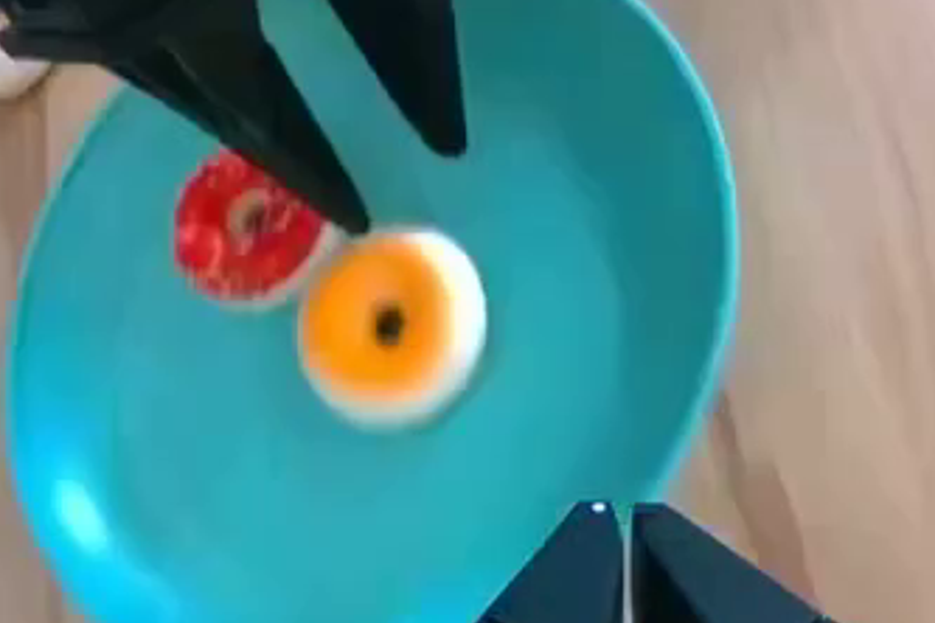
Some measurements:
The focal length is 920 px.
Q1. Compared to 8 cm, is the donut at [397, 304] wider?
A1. no

